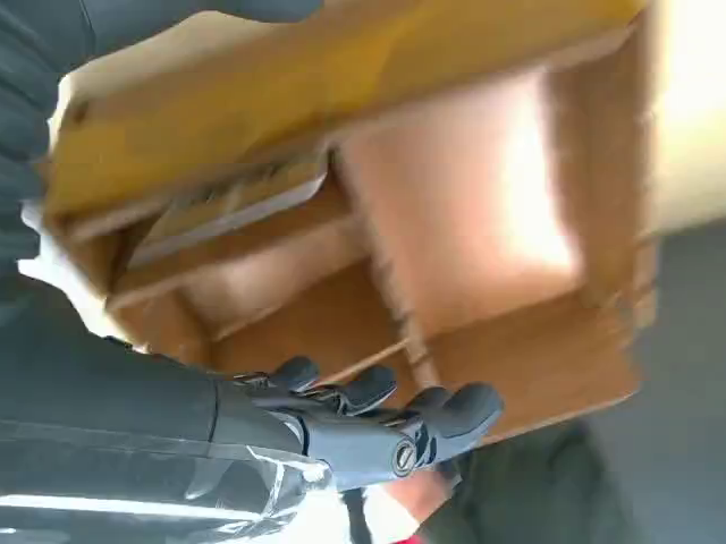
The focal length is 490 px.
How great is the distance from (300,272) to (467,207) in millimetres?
84

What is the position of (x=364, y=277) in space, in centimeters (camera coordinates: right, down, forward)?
(0.1, 0.2, 22.9)

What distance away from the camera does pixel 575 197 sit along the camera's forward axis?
0.751 ft

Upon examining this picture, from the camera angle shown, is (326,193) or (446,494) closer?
(326,193)

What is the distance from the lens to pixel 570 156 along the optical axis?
21.7 centimetres

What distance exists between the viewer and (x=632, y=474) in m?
0.27

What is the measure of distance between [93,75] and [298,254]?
112 mm

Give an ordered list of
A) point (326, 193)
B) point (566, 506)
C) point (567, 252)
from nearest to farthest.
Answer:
point (326, 193)
point (567, 252)
point (566, 506)

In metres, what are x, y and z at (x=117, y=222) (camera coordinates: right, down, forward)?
(-0.081, -0.016, 0.163)

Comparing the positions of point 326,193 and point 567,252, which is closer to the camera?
point 326,193

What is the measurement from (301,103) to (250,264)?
0.294ft

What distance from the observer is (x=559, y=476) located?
2.463 feet

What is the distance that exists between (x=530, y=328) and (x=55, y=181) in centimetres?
22.0

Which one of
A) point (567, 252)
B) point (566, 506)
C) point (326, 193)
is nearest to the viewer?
point (326, 193)

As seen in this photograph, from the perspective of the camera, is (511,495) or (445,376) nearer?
(445,376)

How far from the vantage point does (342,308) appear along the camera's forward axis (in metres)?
0.22

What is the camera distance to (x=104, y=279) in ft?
0.59

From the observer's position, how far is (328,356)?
0.21 meters

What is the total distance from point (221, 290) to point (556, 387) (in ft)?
0.55

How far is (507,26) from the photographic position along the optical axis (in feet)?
0.52

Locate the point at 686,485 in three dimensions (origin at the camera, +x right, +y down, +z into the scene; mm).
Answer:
(177, 117, 262)

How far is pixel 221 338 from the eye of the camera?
0.808ft

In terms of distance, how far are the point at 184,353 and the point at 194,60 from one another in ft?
0.41
